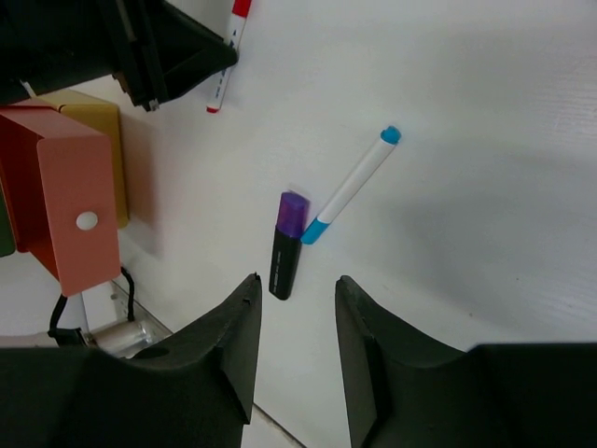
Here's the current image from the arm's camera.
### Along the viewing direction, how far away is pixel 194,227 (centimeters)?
Roughly 44.4cm.

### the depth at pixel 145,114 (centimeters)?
Roughly 45.9cm.

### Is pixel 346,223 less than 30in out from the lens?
Yes.

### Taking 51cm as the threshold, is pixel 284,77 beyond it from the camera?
No.

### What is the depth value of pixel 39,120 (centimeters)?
Roughly 39.5cm.

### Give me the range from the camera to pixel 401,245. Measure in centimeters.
Roughly 25.8cm.

